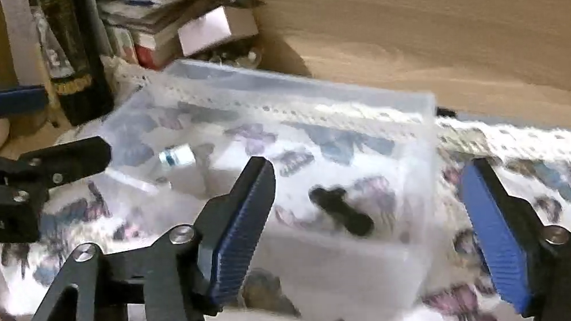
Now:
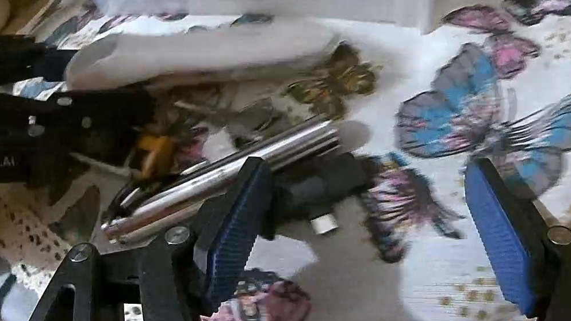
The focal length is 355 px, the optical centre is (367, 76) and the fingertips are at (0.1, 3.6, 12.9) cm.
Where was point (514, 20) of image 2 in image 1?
[481, 293]
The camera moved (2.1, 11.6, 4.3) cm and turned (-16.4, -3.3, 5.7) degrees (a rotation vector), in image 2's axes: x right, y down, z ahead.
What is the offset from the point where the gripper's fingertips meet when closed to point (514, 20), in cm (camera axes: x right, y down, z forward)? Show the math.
Match in image 1: (481, 293)
Lens distortion: too large to triangulate
Estimated depth ≈ 19.5 cm
Right of the camera ≈ 8.7 cm
Down from the camera ≈ -3.3 cm
From the fingertips = (right, down, depth) - fingertips = (8.7, -3.3, 19.5) - (0.1, 3.6, 12.9) = (8.6, -6.9, 6.6) cm
Is that point where the fingertips would close? no
